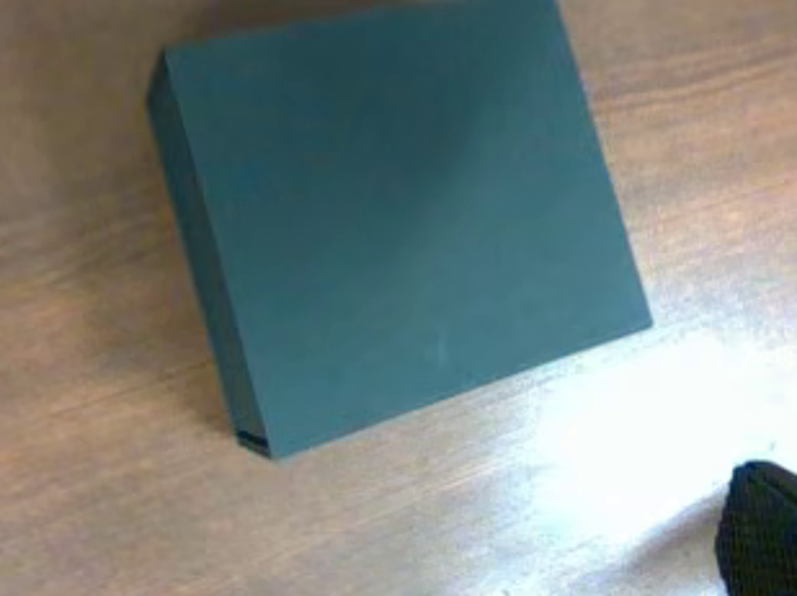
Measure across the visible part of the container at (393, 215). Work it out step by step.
Actual size ≈ 18.0 cm
Opposite edges: (339, 16), (448, 395)
Size in the image = √((448 - 339)² + (395 - 16)²) = 394 px
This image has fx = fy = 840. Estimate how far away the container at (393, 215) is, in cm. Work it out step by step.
Distance = focal length · actual size / size in the image = 840 · 18.0 / 394 = 38.4 cm
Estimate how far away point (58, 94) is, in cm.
42.5
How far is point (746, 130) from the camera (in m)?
0.558
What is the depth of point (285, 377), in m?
0.354
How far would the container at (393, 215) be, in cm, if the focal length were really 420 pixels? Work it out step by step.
Distance = focal length · actual size / size in the image = 420 · 18.0 / 394 = 19.2 cm
